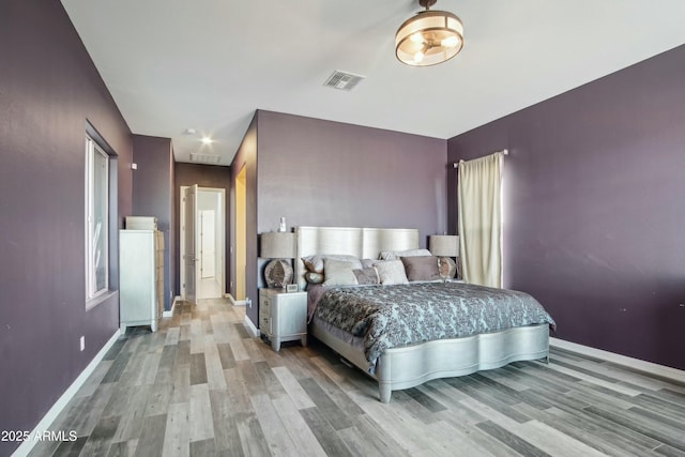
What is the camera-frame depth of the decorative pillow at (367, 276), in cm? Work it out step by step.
Opposite edges: (354, 275), (378, 275)
Real span parallel to the image plane ≈ 28.1 cm
Apparent span = 378 − 354 = 24 px
Focal length ≈ 360 px
Depth = focal length × real span ÷ apparent span = 360 × 28.1 ÷ 24 = 421.5 cm
